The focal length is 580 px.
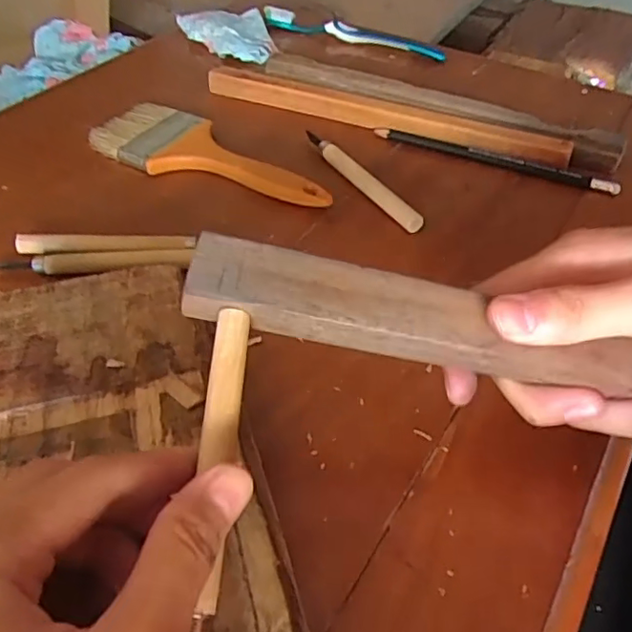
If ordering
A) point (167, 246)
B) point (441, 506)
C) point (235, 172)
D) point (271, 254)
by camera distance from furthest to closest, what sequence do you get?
point (235, 172) → point (167, 246) → point (441, 506) → point (271, 254)

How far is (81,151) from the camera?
17.49 inches

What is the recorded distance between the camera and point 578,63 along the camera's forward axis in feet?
3.524

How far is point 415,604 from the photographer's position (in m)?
0.219

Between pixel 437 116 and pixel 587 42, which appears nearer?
pixel 437 116

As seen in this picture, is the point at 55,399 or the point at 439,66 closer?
the point at 55,399

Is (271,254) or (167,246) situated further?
(167,246)

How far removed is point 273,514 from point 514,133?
0.320m

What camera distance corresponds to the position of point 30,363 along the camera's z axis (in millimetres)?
247

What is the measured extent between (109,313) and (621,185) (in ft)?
1.111

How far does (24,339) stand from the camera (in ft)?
0.838

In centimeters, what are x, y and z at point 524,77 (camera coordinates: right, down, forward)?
(18.7, -21.4, 52.4)

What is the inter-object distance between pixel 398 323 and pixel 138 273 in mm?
139

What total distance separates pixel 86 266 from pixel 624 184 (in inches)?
13.97

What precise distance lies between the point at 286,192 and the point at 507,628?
10.83 inches

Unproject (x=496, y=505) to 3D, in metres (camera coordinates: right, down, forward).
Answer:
(0.076, 0.080, 0.246)

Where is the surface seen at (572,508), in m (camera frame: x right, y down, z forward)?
(0.109, 0.081, 0.247)

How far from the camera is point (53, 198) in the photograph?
403 millimetres

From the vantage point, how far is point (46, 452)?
0.218 m

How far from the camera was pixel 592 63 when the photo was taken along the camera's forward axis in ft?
3.544

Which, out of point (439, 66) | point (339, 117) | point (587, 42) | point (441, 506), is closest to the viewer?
point (441, 506)

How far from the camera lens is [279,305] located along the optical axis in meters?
0.209

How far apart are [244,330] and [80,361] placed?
8.5cm
